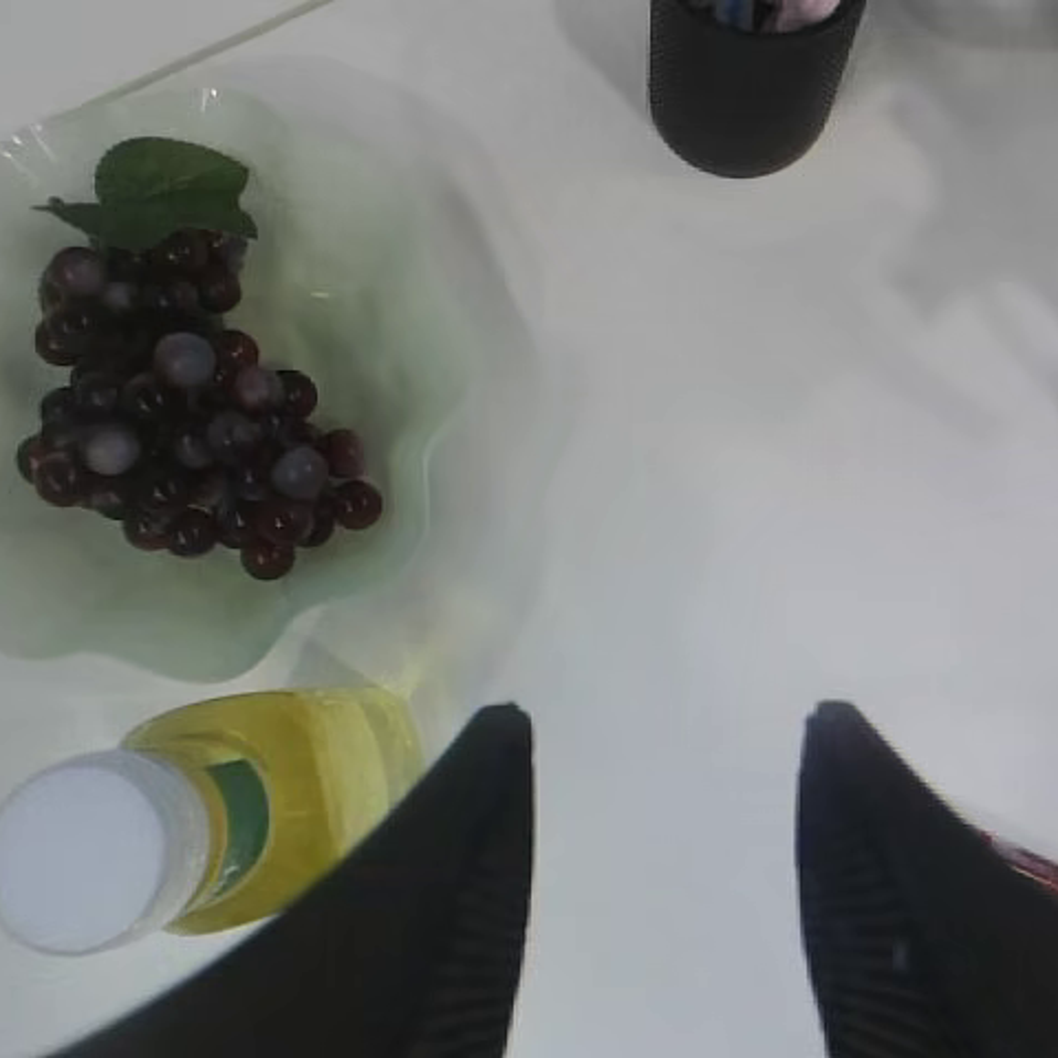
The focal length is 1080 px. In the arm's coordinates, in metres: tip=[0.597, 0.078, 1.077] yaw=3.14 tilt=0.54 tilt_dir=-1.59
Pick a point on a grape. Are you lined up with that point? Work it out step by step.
Grape: pixel (109, 450)
Going straight down, the gripper lands at: (649, 708)
Error right in the image ≈ -0.180 m
Error up in the image ≈ 0.086 m
Image right, in the arm's axes = (cos(yaw), sin(yaw)) = (cos(3.14), sin(3.14)) = (-1.000, 0.002)
Image up, in the arm's axes = (-sin(yaw), cos(yaw)) = (-0.002, -1.000)
Move = error right * image right + error up * image up = -0.180 * (-1.000, 0.002) + 0.086 * (-0.002, -1.000) = (0.180, -0.086) m
New position = tip + move = (0.597, 0.078) + (0.180, -0.086) = (0.777, -0.008) m
Distance to move = sqrt(0.180^2 + (-0.086)^2) = 0.199 m
Lined up (within 0.02 m)? 0.199 >= 0.02, so no
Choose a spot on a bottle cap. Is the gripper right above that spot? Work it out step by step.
Bottle cap: pixel (100, 847)
Going straight down, the gripper lands at: (649, 708)
Error right in the image ≈ -0.113 m
Error up in the image ≈ -0.023 m
Image right, in the arm's axes = (cos(yaw), sin(yaw)) = (cos(3.14), sin(3.14)) = (-1.000, 0.002)
Image up, in the arm's axes = (-sin(yaw), cos(yaw)) = (-0.002, -1.000)
Move = error right * image right + error up * image up = -0.113 * (-1.000, 0.002) + (-0.023) * (-0.002, -1.000) = (0.113, 0.023) m
New position = tip + move = (0.597, 0.078) + (0.113, 0.023) = (0.710, 0.101) m
Distance to move = sqrt(0.113^2 + 0.023^2) = 0.115 m
Lined up (within 0.02 m)? 0.115 >= 0.02, so no
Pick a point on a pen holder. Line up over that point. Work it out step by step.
Pen holder: pixel (741, 100)
Going straight down, the gripper lands at: (649, 708)
Error right in the image ≈ 0.034 m
Error up in the image ≈ 0.227 m
Image right, in the arm's axes = (cos(yaw), sin(yaw)) = (cos(3.14), sin(3.14)) = (-1.000, 0.002)
Image up, in the arm's axes = (-sin(yaw), cos(yaw)) = (-0.002, -1.000)
Move = error right * image right + error up * image up = 0.034 * (-1.000, 0.002) + 0.227 * (-0.002, -1.000) = (-0.034, -0.227) m
New position = tip + move = (0.597, 0.078) + (-0.034, -0.227) = (0.563, -0.149) m
Distance to move = sqrt((-0.034)^2 + (-0.227)^2) = 0.230 m
Lined up before the move (within 0.02 m)? 0.230 >= 0.02, so no
